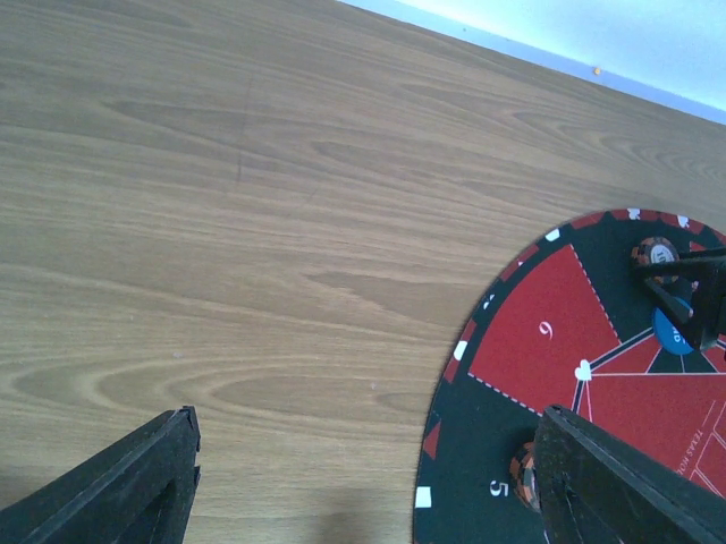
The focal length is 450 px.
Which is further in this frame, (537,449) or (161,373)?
(161,373)

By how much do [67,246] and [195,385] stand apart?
10.4 centimetres

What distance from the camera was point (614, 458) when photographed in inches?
2.70

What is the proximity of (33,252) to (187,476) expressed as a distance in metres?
0.207

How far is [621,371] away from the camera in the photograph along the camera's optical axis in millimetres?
340

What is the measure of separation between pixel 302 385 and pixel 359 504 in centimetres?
7.7

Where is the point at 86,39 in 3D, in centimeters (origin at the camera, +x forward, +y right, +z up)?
(26.9, -16.8, 14.6)

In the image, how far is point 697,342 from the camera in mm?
307

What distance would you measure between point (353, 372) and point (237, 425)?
0.243 ft

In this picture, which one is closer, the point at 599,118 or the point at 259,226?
the point at 259,226

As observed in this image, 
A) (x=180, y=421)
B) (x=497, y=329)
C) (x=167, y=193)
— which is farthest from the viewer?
(x=497, y=329)

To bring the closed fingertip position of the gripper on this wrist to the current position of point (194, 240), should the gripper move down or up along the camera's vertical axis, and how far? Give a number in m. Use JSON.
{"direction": "up", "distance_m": 0.055}

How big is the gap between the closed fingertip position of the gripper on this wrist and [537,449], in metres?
0.038

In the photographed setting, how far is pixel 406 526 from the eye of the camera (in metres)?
0.265

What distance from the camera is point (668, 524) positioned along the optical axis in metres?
0.056

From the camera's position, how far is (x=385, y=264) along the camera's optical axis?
0.983ft

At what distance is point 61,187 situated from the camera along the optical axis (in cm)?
24.7

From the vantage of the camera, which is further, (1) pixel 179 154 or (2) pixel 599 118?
(2) pixel 599 118

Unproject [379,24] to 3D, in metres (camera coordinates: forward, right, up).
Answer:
(0.344, 0.014, 0.197)

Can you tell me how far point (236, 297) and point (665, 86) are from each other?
47.5cm

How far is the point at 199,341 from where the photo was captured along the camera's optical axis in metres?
0.252

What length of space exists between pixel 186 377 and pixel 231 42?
222mm

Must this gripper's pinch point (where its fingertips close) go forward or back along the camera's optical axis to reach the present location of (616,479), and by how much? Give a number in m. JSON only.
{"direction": "back", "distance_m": 0.029}

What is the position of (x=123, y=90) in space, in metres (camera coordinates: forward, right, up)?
(0.270, -0.146, 0.114)

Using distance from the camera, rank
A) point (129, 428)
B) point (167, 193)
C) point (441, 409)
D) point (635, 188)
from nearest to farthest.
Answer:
point (129, 428) < point (167, 193) < point (441, 409) < point (635, 188)

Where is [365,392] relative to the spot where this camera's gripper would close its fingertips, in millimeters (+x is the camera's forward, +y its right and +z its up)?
(180, 2, -38)

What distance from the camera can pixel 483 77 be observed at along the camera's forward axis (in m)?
0.366
